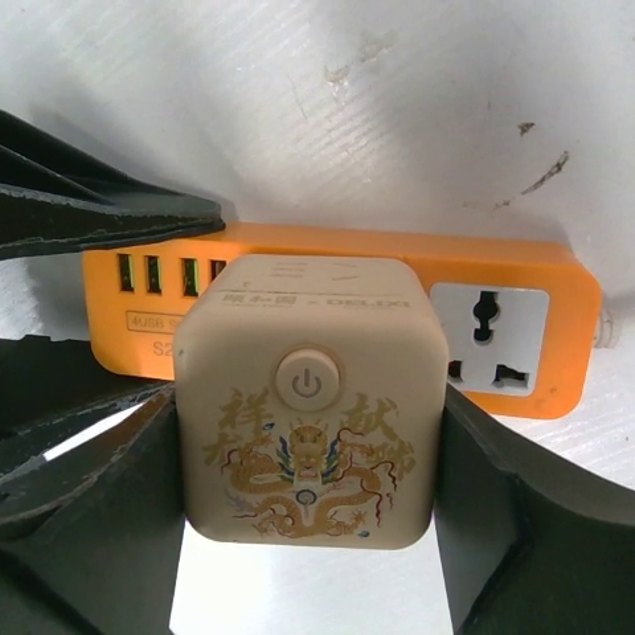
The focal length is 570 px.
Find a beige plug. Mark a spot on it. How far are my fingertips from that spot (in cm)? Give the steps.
Where the fingertips would meet: at (312, 391), depth ≈ 14.9 cm
Beige plug: at (310, 347), depth ≈ 10.9 cm
Forward = object depth - fingertip depth = 10.9 - 14.9 = -4.0 cm
Right of the fingertips ≈ 0.0 cm
Down from the fingertips ≈ -1.3 cm
Straight-line distance = sqrt(forward^2 + right^2 + down^2) = sqrt((-4.0)^2 + 0.0^2 + (-1.3)^2) = 4.2 cm
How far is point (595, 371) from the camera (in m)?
0.195
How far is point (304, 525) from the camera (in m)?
0.119
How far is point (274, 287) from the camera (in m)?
0.124
